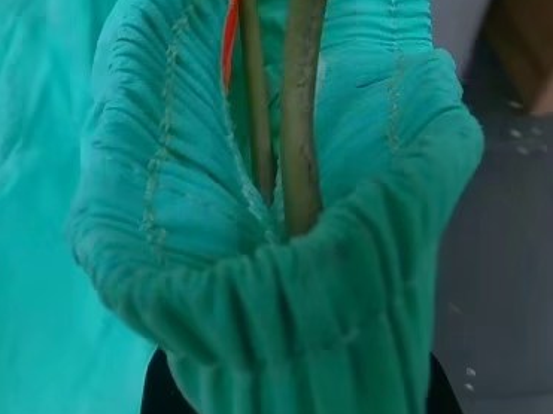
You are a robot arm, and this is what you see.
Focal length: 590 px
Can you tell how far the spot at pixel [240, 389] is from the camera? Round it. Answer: about 6 cm
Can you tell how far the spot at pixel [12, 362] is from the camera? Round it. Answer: about 22 cm
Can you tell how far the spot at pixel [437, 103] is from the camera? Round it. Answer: about 8 cm
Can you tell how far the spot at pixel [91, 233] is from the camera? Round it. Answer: about 7 cm
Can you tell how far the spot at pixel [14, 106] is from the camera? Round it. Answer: about 28 cm
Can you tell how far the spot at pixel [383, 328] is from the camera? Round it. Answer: about 6 cm
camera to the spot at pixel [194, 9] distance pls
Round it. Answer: about 9 cm
